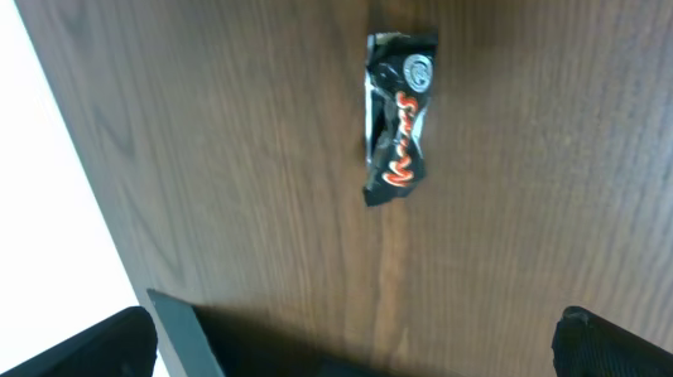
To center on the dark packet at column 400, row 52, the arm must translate right.
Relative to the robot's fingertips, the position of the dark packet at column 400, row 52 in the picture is higher.
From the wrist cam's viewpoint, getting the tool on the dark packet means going up.
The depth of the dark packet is 17.0 centimetres.
